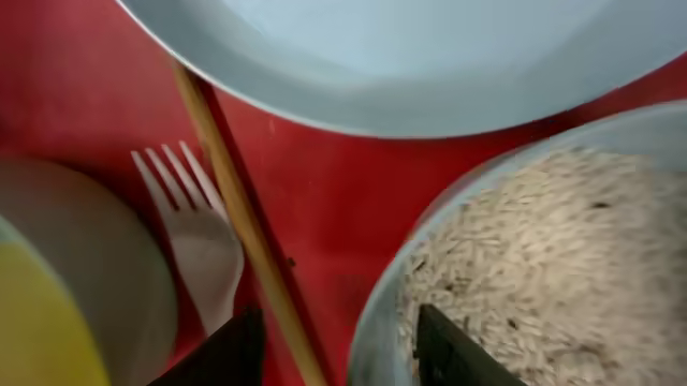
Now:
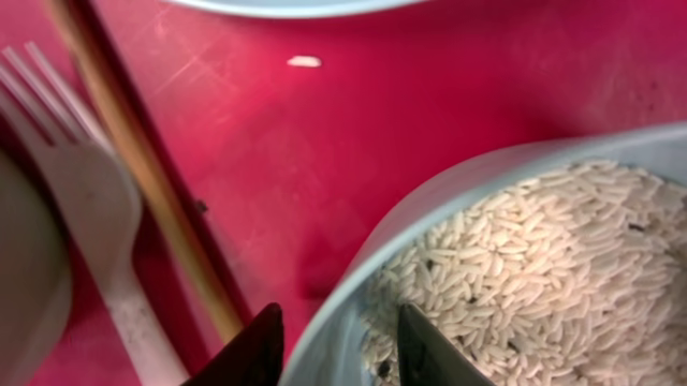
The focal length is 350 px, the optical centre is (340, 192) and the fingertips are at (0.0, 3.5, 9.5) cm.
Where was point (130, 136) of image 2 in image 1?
[242, 207]
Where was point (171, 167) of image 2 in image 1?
[269, 232]
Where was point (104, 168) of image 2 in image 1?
[217, 229]
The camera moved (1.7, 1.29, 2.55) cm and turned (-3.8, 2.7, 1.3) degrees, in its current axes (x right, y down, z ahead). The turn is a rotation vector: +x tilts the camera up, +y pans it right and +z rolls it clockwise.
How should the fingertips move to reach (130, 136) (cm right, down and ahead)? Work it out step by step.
Match in image 1: (242, 207)
Lens distortion: small
Corrected for the turn = (242, 207) rotated by (3.8, -2.7, -1.3) degrees = (224, 186)
Shift in x = 224 − 130 = 94 px
Pixels from centre = 224 − 340 = -116 px
Depth = (focal length × move right − pixels from centre × move ahead) ÷ shift = (350 × 1.7 − (-116) × 2.55) ÷ 94 = (595 − (-295.8)) ÷ 94 = 890.8 ÷ 94 = 9.5 cm
Right of the camera = (x − centre x) × depth ÷ focal length = (130 − 340) × 9.5 ÷ 350 = -5.7 cm
Down from the camera = (y − centre y) × depth ÷ focal length = (136 − 192) × 9.5 ÷ 350 = -1.5 cm
From the fingertips = (right, down, depth) − fingertips = (-5.7, -1.5, 9.5) − (0.0, 3.5, 9.5) = (-5.7, -5.0, 0.0) cm
Would the fingertips close on that exact spot? no
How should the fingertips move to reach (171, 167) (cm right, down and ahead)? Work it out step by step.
Match in image 1: (269, 232)
Lens distortion: small
Corrected for the turn = (269, 232) rotated by (3.8, -2.7, -1.3) degrees = (253, 211)
Shift in x = 253 − 171 = 82 px
Pixels from centre = 253 − 340 = -87 px
Depth = (focal length × move right − pixels from centre × move ahead) ÷ shift = (350 × 1.7 − (-87) × 2.55) ÷ 82 = (595 − (-221.85)) ÷ 82 = 816.85 ÷ 82 = 10.0 cm
Right of the camera = (x − centre x) × depth ÷ focal length = (171 − 340) × 10.0 ÷ 350 = -4.8 cm
Down from the camera = (y − centre y) × depth ÷ focal length = (167 − 192) × 10.0 ÷ 350 = -0.7 cm
From the fingertips = (right, down, depth) − fingertips = (-4.8, -0.7, 10.0) − (0.0, 3.5, 9.5) = (-4.8, -4.2, 0.5) cm
Would the fingertips close on that exact spot? no
